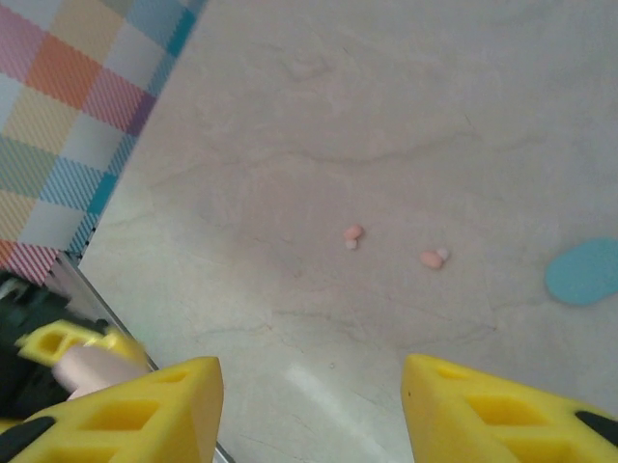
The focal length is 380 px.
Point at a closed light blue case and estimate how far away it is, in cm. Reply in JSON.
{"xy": [582, 272], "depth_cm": 28.1}
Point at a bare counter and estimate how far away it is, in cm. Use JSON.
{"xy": [319, 116], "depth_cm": 47.4}
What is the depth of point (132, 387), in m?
0.073
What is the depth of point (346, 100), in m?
0.458
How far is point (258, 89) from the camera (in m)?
0.542
